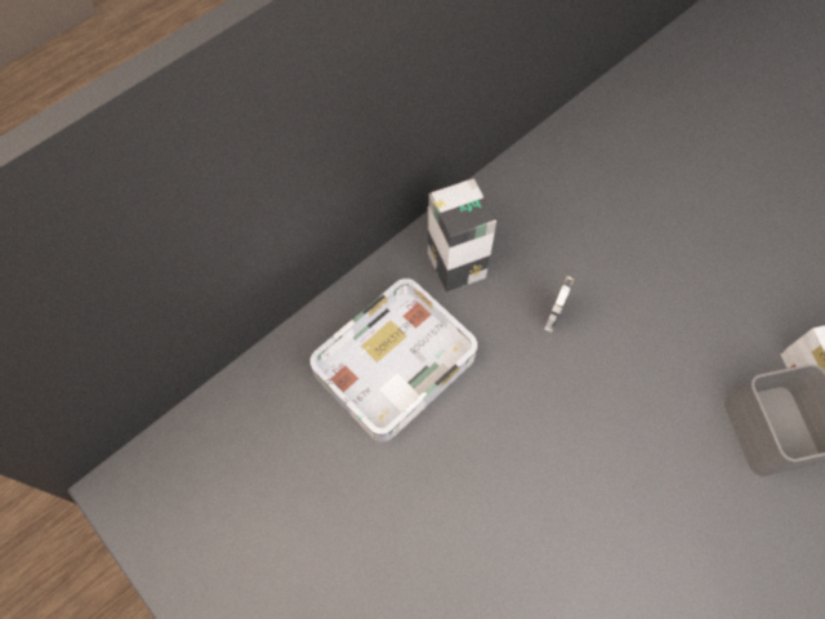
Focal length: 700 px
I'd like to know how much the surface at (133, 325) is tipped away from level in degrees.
90
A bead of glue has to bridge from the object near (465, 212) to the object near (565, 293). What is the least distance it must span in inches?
3.4
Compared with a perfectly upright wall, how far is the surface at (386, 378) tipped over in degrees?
90
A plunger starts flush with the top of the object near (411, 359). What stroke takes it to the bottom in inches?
1.1
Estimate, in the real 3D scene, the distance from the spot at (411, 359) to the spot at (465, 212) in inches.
6.8
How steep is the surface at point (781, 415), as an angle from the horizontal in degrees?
0
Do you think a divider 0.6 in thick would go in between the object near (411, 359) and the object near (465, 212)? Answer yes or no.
yes
